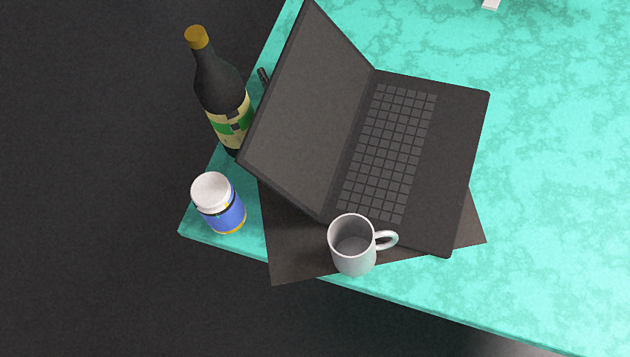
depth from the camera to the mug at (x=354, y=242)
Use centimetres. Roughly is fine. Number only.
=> 94
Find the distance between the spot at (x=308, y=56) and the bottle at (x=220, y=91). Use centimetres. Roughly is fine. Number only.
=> 17
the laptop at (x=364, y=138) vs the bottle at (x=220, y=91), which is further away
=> laptop
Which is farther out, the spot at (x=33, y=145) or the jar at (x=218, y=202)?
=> spot at (x=33, y=145)
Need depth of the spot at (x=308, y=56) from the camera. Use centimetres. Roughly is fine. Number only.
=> 95
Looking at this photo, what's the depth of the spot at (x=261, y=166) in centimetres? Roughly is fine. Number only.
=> 87
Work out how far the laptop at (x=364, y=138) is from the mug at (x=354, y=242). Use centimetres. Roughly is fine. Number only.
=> 19
